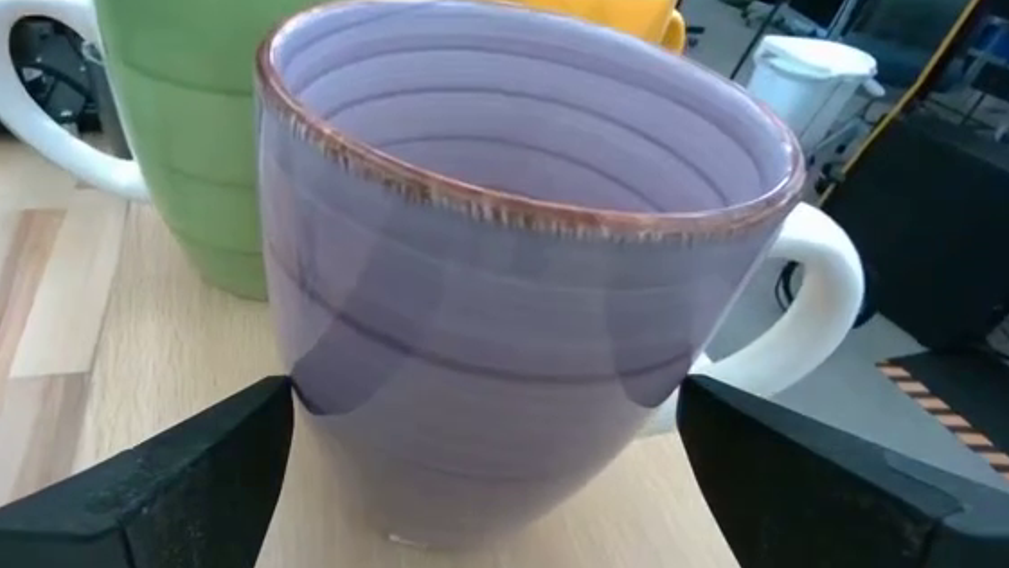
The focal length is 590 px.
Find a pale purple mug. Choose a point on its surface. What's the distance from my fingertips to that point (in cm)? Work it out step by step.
Where the fingertips would meet: at (495, 396), depth ≈ 10.9 cm
Pale purple mug: at (524, 256), depth ≈ 6.6 cm
Ahead = object depth - fingertip depth = 6.6 - 10.9 = -4.3 cm
Right of the fingertips ≈ -0.1 cm
Down from the fingertips ≈ -2.3 cm
Distance = sqrt(ahead^2 + right^2 + down^2) = sqrt((-4.3)^2 + (-0.1)^2 + (-2.3)^2) = 4.9 cm
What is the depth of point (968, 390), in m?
1.724
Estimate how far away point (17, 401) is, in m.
0.318
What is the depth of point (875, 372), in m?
1.729
